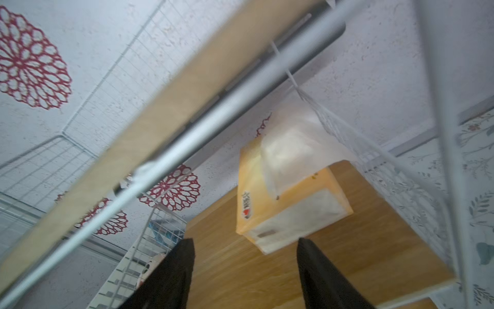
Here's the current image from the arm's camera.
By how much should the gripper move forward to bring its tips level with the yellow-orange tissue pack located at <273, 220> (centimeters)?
4.8 centimeters

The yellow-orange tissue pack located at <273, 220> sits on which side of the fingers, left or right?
right

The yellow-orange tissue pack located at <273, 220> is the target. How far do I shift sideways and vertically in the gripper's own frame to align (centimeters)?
right by 2.4 centimeters, down by 3.1 centimeters

